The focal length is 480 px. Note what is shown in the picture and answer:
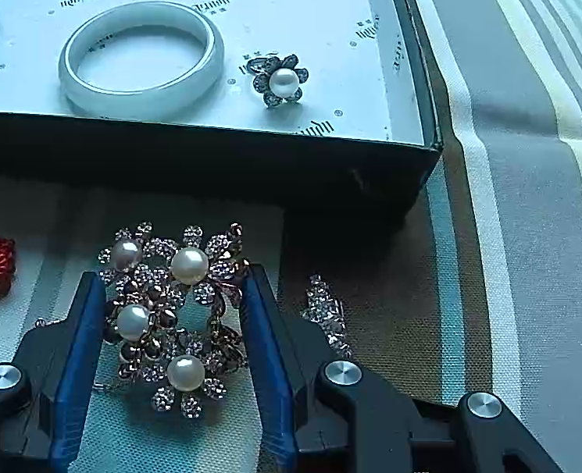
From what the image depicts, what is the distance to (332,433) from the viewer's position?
0.251ft

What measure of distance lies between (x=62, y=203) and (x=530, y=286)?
164 mm

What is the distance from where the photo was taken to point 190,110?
17.2 centimetres

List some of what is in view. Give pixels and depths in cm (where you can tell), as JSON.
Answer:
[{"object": "pearl-and-rhinestone flower brooch", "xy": [175, 314], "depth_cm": 11.7}, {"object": "pearl flower ring", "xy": [278, 80]}]

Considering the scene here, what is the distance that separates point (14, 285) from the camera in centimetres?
13.3

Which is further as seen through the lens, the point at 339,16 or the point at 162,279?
the point at 339,16

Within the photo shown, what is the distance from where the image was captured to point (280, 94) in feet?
0.553

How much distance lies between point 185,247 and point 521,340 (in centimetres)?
11.0

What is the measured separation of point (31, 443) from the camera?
6.3cm

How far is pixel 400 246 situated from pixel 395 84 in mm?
64

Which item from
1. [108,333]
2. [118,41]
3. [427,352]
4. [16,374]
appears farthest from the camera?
[118,41]

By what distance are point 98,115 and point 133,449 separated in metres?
0.119

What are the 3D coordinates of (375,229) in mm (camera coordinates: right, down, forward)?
(28, -2, 156)

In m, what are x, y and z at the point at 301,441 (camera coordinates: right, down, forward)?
(0.003, 0.034, 0.074)

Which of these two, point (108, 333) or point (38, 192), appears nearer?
point (108, 333)

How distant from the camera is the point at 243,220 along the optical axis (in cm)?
15.3

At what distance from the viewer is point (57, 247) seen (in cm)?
14.2

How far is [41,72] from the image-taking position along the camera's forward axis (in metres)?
0.178
